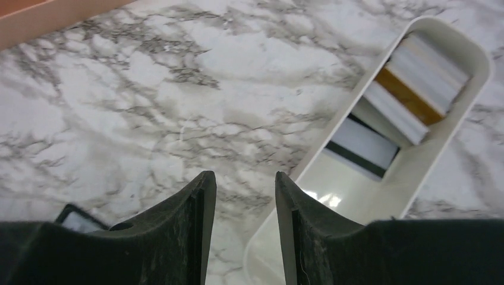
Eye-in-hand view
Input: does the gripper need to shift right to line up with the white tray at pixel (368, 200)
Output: yes
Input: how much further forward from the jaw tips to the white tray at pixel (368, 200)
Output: roughly 6.5 cm
